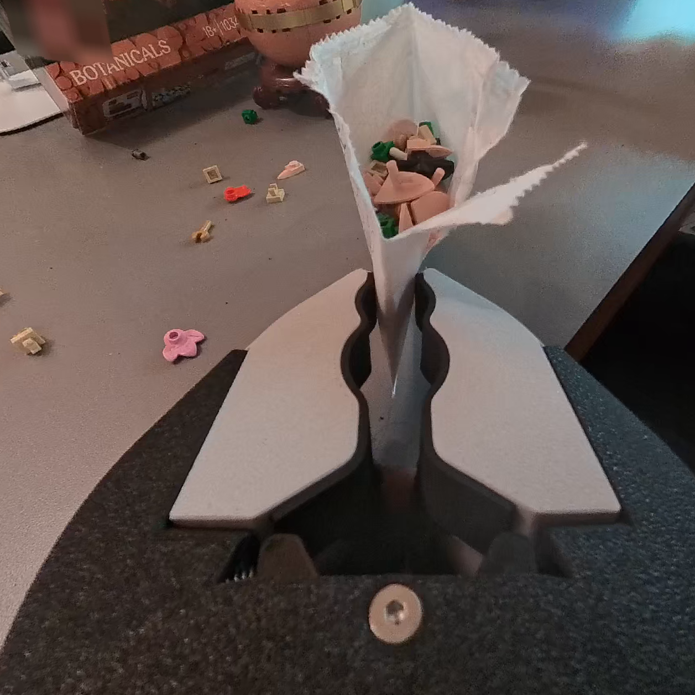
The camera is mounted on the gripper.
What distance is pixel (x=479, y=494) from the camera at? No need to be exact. ~0.07 m
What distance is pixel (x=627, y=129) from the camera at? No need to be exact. ~0.22 m
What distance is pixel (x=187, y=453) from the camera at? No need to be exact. ~0.08 m
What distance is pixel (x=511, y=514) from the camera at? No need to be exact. ~0.06 m
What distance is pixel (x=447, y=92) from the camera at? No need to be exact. ~0.13 m
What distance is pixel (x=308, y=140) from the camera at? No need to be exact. ~0.28 m
